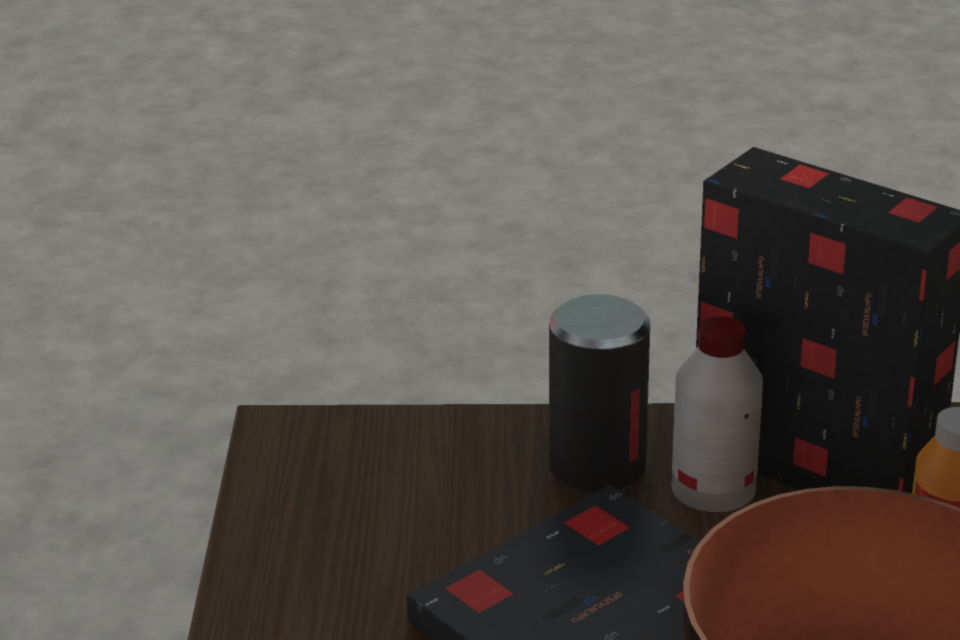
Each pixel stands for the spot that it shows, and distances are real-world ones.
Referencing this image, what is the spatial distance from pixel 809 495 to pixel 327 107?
2766mm

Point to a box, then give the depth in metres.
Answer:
(834,315), 1.294 metres

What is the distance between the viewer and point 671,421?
1450 mm

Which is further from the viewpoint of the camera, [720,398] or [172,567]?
[172,567]

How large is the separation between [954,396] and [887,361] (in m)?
1.759

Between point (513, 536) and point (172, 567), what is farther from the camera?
point (172, 567)

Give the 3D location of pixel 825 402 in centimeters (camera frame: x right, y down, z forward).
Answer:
(22.4, 5.3, 132.9)

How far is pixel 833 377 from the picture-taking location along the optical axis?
1.316 meters

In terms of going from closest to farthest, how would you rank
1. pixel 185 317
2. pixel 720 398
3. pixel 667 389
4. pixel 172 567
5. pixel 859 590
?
1. pixel 859 590
2. pixel 720 398
3. pixel 172 567
4. pixel 667 389
5. pixel 185 317

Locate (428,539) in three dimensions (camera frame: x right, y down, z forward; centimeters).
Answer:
(-3.4, 14.3, 133.8)

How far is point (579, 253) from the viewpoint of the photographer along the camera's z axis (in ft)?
11.044

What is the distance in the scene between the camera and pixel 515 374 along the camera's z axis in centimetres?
305.6

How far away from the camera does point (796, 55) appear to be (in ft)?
13.210

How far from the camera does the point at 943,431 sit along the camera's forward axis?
4.103 ft

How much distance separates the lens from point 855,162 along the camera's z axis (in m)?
3.629

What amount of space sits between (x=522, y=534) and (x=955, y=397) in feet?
5.923

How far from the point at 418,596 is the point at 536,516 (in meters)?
0.134

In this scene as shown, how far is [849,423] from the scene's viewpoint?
132.4cm
